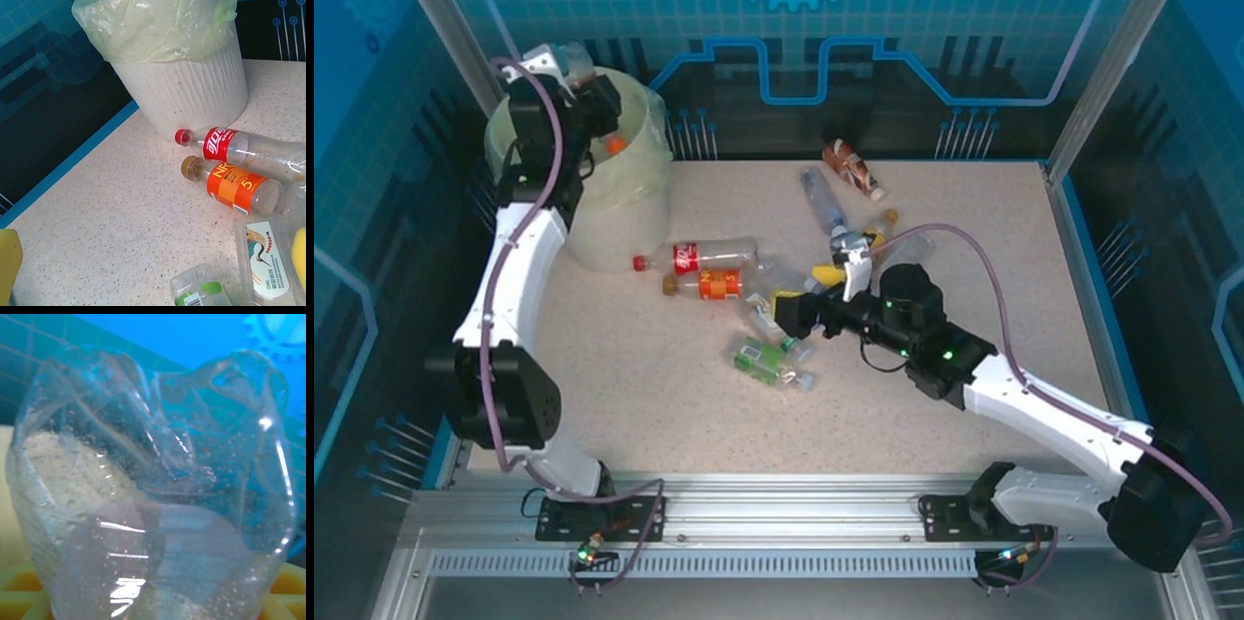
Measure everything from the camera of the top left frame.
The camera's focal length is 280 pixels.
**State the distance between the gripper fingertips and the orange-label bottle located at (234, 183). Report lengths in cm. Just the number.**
28.4

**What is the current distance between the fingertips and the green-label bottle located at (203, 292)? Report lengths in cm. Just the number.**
22.6

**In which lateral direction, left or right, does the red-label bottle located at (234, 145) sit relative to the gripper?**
right

